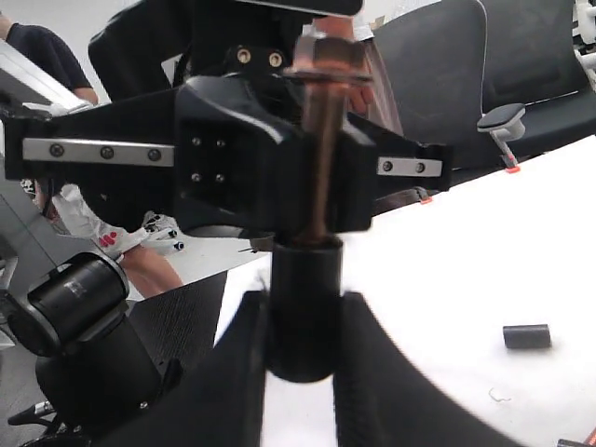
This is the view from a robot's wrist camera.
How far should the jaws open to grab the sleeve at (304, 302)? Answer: 1.6 centimetres.
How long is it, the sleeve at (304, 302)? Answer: 3.1 centimetres.
